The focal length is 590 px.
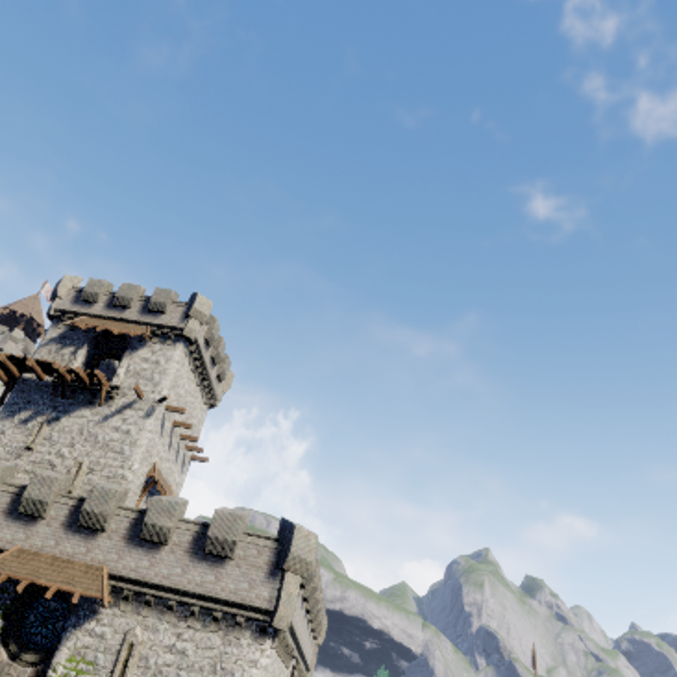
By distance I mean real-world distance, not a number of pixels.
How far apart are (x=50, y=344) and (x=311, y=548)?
78.3 feet

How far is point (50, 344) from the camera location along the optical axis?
39571 millimetres

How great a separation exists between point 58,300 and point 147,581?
22993mm

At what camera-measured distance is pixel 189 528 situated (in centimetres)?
2731

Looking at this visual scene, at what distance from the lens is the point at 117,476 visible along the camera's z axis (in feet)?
114

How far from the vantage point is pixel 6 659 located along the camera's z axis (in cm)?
2526

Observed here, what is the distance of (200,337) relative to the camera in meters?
41.4

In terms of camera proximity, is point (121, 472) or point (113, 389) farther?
point (113, 389)

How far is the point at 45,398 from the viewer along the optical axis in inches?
1472

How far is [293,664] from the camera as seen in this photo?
3424 centimetres

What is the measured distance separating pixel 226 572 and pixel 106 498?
6.52 m

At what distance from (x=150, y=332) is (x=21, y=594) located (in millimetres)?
17896

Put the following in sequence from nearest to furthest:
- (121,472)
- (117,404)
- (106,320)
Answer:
(121,472) < (117,404) < (106,320)

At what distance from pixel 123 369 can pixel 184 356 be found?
4038 millimetres

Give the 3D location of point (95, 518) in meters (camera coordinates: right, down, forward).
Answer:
(-11.07, 8.03, 27.17)

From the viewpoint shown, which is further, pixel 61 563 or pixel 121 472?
pixel 121 472

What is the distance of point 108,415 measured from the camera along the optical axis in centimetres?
3677

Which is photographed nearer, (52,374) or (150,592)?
(150,592)

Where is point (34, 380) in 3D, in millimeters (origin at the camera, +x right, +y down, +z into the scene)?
(-19947, 2623, 38100)

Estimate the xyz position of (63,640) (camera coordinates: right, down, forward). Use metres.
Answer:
(-11.37, 12.28, 25.17)

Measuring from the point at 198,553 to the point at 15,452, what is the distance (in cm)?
1605

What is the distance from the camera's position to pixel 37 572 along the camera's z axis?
84.8ft

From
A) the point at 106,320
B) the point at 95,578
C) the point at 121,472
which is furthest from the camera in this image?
the point at 106,320
